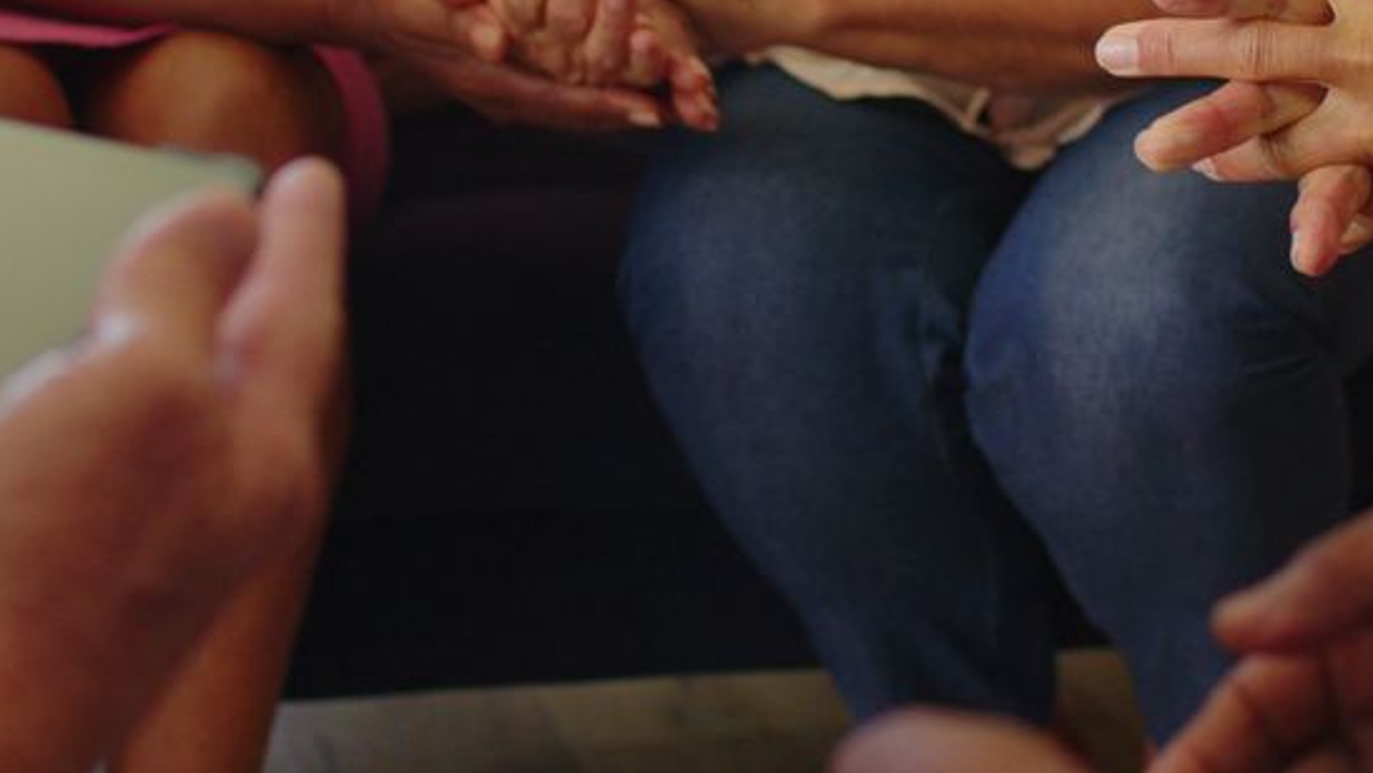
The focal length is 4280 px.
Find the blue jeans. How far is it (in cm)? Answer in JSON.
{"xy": [992, 387], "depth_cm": 229.1}
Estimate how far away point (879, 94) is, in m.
2.454
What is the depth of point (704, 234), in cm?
234.8
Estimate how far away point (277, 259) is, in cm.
147.8
